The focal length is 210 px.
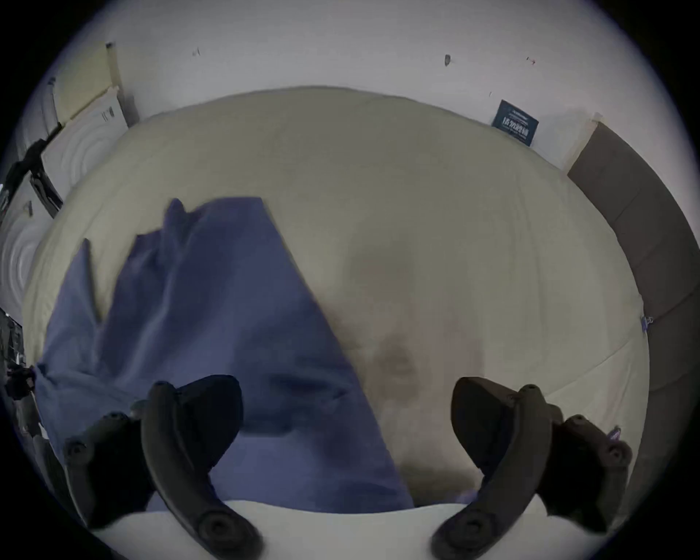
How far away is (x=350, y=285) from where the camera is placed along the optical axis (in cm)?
12.0

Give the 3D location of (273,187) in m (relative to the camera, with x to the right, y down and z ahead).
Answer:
(-0.062, -0.075, 0.150)

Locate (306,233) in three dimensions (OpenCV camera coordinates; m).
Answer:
(-0.029, -0.031, 0.133)

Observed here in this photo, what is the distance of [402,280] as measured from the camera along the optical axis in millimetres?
126

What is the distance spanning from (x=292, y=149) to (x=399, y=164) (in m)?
0.112

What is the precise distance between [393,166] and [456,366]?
0.598 ft

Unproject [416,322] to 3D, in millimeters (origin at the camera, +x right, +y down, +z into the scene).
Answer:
(39, 25, 115)

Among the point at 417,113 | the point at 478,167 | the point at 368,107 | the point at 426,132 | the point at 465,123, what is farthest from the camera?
the point at 465,123

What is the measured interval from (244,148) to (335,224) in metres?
0.154

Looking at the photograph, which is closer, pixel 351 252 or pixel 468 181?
pixel 351 252

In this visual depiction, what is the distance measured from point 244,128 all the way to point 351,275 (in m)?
0.257

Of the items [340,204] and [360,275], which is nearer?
[360,275]

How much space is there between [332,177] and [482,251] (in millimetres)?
141

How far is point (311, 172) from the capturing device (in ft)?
0.536

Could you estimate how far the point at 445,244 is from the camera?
5.66 inches

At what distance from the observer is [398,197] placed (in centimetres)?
16.1

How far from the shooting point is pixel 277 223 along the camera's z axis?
0.442ft

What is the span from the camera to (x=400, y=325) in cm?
11.3

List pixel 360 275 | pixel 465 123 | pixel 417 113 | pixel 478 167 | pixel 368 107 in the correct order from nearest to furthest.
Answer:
pixel 360 275
pixel 478 167
pixel 368 107
pixel 417 113
pixel 465 123

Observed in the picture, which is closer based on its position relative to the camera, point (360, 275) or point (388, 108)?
point (360, 275)

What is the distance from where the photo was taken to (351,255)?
0.424 ft

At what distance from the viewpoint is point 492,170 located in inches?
9.06

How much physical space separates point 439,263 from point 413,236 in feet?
0.089
